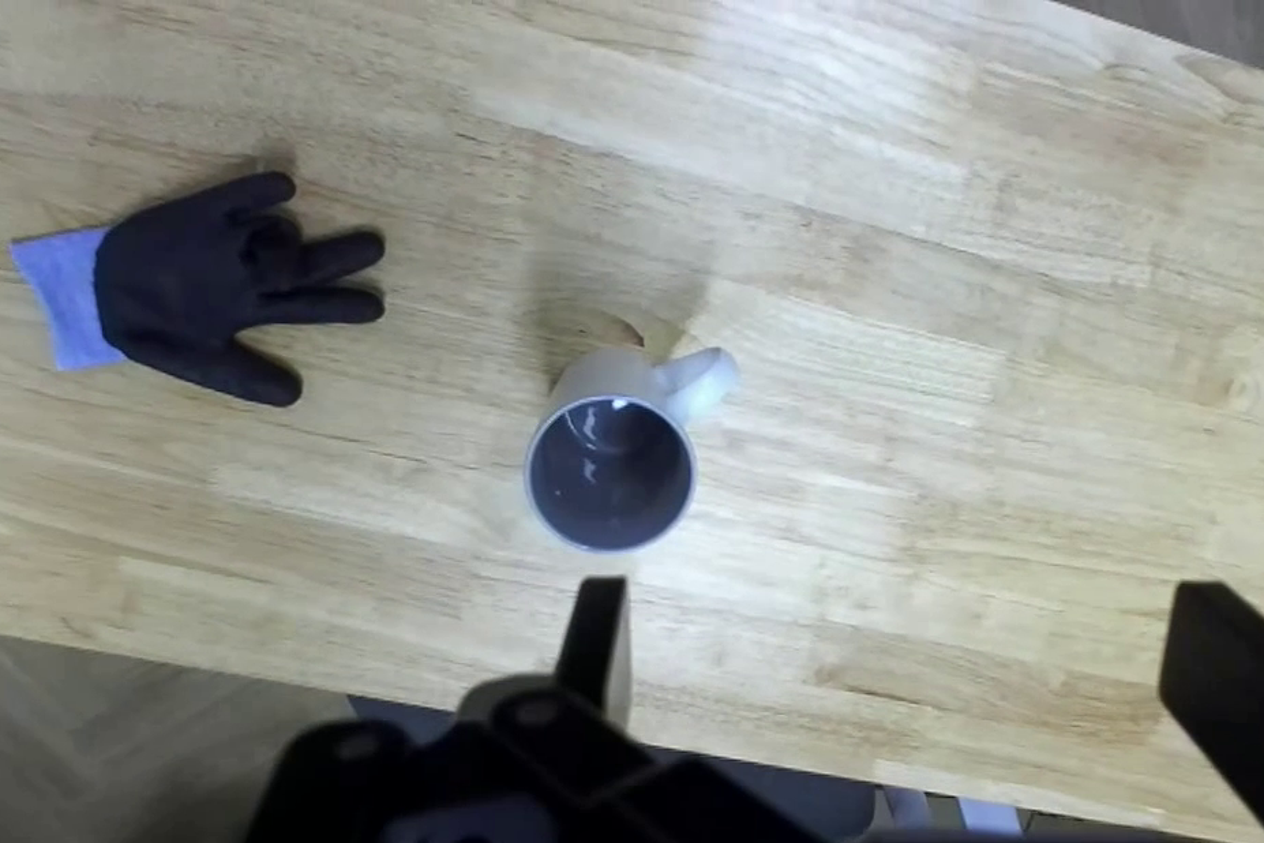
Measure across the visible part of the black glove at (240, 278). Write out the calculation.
Real size ≈ 11.0 cm
Edge pixels: (176, 377), (282, 215)
Apparent size = √((282 − 176)² + (377 − 215)²) = 194 px
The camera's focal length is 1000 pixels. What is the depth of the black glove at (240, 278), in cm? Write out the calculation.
Distance = focal length × real size / apparent size = 1000 × 11.0 / 194 = 56.7 cm
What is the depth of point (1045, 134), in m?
0.57
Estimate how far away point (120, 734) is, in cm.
143.0
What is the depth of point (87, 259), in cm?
54.5
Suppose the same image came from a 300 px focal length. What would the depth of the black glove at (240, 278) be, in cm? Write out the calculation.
Distance = focal length × real size / apparent size = 300 × 11.0 / 194 = 17.0 cm
